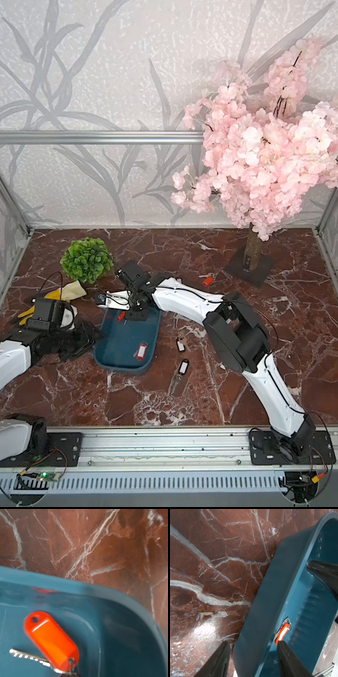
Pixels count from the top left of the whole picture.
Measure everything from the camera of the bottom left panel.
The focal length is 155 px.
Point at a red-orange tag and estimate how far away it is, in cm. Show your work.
Pixel: (51, 639)
Opposite edges: (30, 614), (74, 667)
Apparent size = sqrt((74 - 30)^2 + (667 - 614)^2) = 69 px
Actual size ≈ 5.0 cm
Distance from the camera = focal length * actual size / apparent size = 155 * 5.0 / 69 = 11.2 cm
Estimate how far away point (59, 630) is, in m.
0.120
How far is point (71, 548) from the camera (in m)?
0.140
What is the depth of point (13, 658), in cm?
12.0
